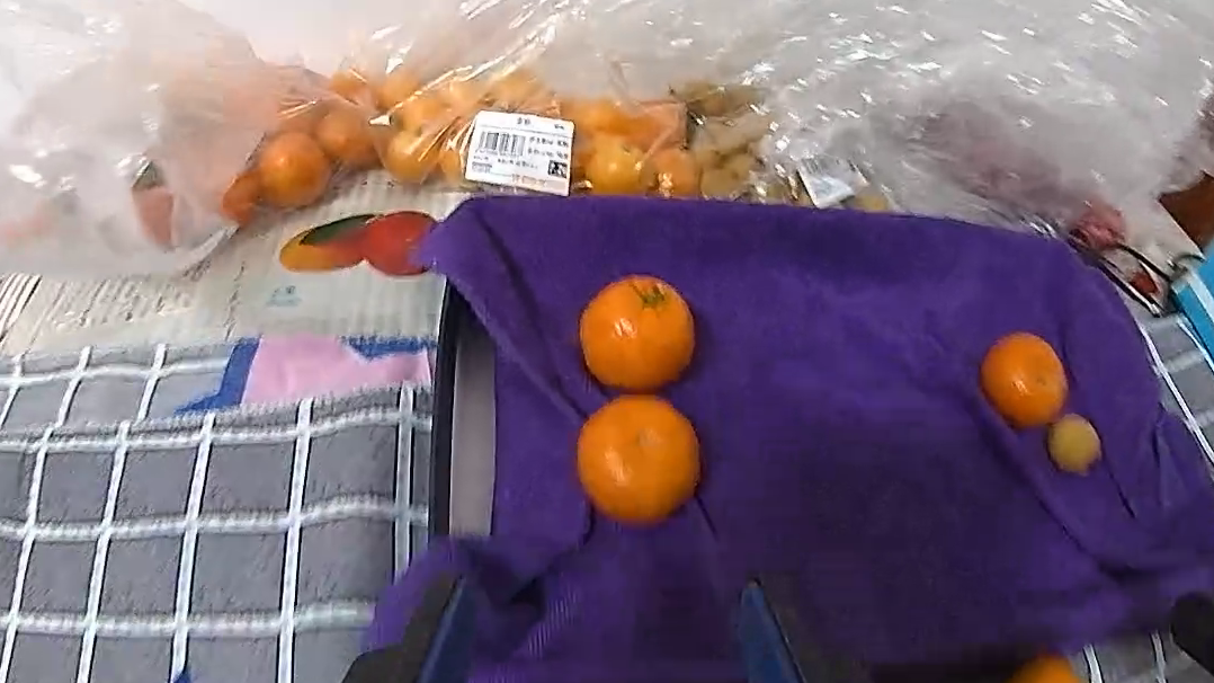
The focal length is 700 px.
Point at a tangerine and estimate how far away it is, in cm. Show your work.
Pixel: (634, 449)
Edge pixels: (638, 396), (638, 523)
Size in pixels = 523 - 396 = 127 px
Actual size ≈ 4.1 cm
Distance from the camera = focal length · actual size / size in pixels = 700 · 4.1 / 127 = 22.6 cm
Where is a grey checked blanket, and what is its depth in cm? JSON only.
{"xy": [85, 546], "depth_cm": 20.8}
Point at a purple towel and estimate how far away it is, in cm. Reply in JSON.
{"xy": [859, 469], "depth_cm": 25.6}
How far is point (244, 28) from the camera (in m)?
0.329
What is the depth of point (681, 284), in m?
0.303
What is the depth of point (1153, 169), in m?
0.374
